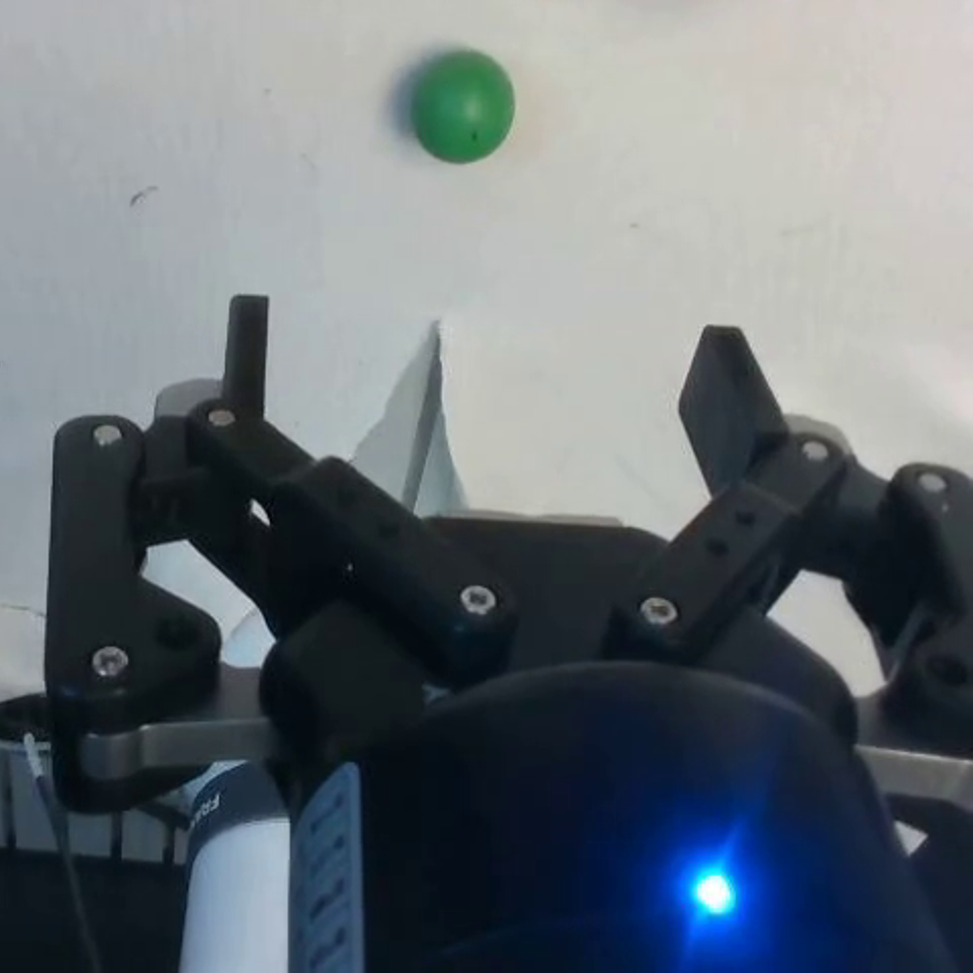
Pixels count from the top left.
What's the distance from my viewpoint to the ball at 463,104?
I'd estimate 48.7 cm.

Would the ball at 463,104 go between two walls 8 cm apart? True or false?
true

